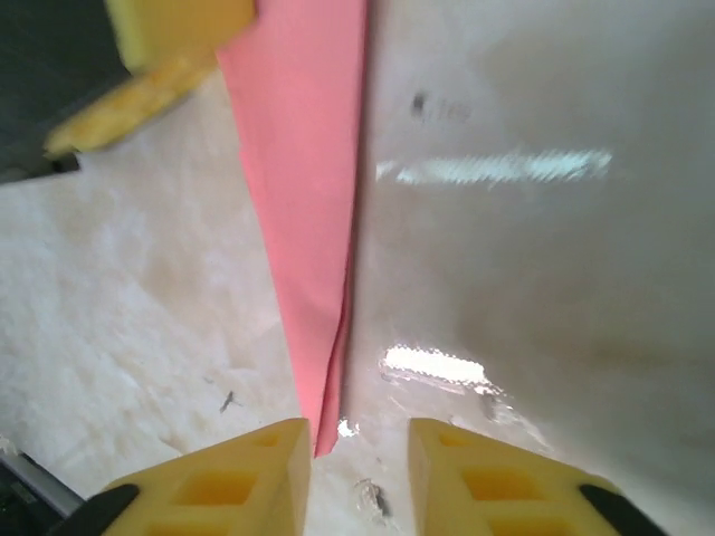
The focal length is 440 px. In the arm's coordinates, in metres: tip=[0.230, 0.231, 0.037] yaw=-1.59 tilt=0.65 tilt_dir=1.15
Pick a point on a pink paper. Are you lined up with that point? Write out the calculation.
Pink paper: at (292, 69)
Going straight down, the gripper lands at: (418, 390)
Gap right in the image ≈ -0.037 m
Gap up in the image ≈ 0.082 m
Image right, in the arm's axes = (cos(yaw), sin(yaw)) = (cos(-1.59), sin(-1.59)) = (-0.019, -1.000)
Image up, in the arm's axes = (-sin(yaw), cos(yaw)) = (1.000, -0.019)
Move = gap right × image right + gap up × image up = -0.037 × (-0.019, -1.000) + 0.082 × (1.000, -0.019) = (0.083, 0.035) m
Goal = tip + move = (0.230, 0.231) + (0.083, 0.035) = (0.313, 0.266) m
Distance to move = √(0.083² + 0.035²) = 0.090 m
Lined up (within 0.02 m)? 0.090 ≥ 0.02, so no
